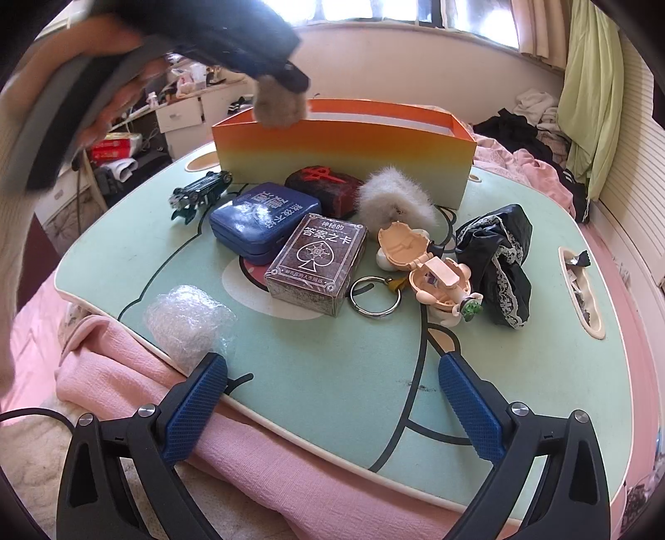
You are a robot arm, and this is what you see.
Judging from the image, how far is the card box seen at [318, 262] from the orange box seen at [345, 146]?
[A] 11 cm [B] 6 cm

[A]

How far away from the viewer does the spot at [388, 86] sit?
[A] 106 cm [B] 60 cm [C] 34 cm [D] 189 cm

[A]

How far into the scene is the card box seen at [318, 262], counting from the camera?
[A] 26 cm [B] 51 cm [C] 7 cm [D] 14 cm

[D]

What's the depth to the orange box seen at [345, 146]?
[A] 19 cm [B] 13 cm [C] 9 cm

[A]

Depth ordering question: the mint-green table seen at [520, 374] in front of the spot at [508, 119] relative to the camera?
[A] Yes [B] No

[A]

I need the depth offset of the spot at [377, 71] relative to the spot at [197, 167], please.
[A] 37 cm [B] 69 cm

[B]

